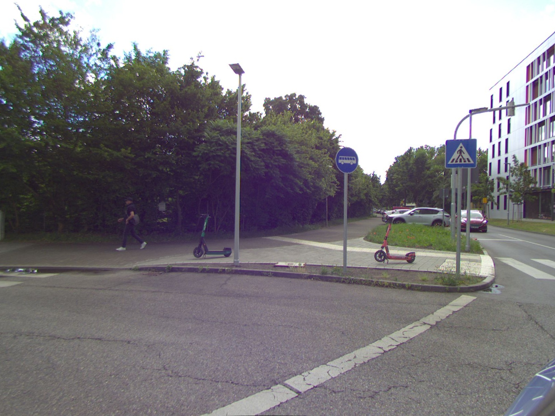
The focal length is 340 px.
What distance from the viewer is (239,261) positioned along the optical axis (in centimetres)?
951

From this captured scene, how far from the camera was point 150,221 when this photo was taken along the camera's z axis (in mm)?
16100

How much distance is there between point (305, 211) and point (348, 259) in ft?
43.0

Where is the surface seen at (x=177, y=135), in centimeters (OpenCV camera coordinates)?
(-405, -283, 1387)

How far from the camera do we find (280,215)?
19.0 m

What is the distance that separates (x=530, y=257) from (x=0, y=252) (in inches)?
661

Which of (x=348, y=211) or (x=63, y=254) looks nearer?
(x=63, y=254)

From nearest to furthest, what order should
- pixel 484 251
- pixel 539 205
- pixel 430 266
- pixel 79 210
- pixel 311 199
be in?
pixel 430 266, pixel 484 251, pixel 79 210, pixel 311 199, pixel 539 205

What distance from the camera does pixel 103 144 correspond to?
1394cm

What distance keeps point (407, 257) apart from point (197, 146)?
9.42 meters

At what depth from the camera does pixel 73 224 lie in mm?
15355

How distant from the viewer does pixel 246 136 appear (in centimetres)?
1461

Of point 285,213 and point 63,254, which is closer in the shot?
point 63,254

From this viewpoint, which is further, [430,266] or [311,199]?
[311,199]

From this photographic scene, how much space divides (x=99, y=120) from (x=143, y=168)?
2.67 m

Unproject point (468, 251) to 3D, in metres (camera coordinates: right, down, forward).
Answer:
(6.59, 1.45, 12.04)

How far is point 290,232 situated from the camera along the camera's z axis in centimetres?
1721

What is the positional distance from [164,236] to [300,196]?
8.08 metres

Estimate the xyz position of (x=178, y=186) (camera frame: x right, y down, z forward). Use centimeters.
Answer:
(-484, -100, 1667)

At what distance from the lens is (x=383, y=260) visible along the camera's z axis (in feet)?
31.3

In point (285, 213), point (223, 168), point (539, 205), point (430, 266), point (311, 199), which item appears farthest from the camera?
point (539, 205)

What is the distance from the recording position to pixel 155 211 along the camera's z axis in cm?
1603

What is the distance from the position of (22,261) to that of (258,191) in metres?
10.7
